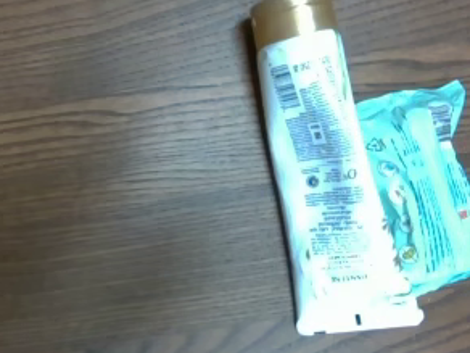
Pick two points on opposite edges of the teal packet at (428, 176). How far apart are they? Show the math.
Physical span ≈ 12.3 cm
Edges: (410, 90), (451, 283)
Apparent span = sqrt((451 - 410)^2 + (283 - 90)^2) = 197 px
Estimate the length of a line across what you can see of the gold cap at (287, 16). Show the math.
Physical span ≈ 4.6 cm
Edges: (253, 27), (332, 3)
Apparent span = sqrt((332 - 253)^2 + (27 - 3)^2) = 83 px
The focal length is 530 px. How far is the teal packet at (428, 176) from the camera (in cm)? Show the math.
Depth = focal length * physical span / apparent span = 530 * 12.3 / 197 = 33.1 cm
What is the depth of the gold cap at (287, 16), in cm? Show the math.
Depth = focal length * physical span / apparent span = 530 * 4.6 / 83 = 29.4 cm
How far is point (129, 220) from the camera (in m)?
0.344
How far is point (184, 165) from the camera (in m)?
0.342
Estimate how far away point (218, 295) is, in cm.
35.0
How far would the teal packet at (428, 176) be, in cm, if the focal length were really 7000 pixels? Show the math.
Depth = focal length * physical span / apparent span = 7000 * 12.3 / 197 = 437.1 cm
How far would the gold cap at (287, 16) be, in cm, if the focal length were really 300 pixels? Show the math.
Depth = focal length * physical span / apparent span = 300 * 4.6 / 83 = 16.6 cm
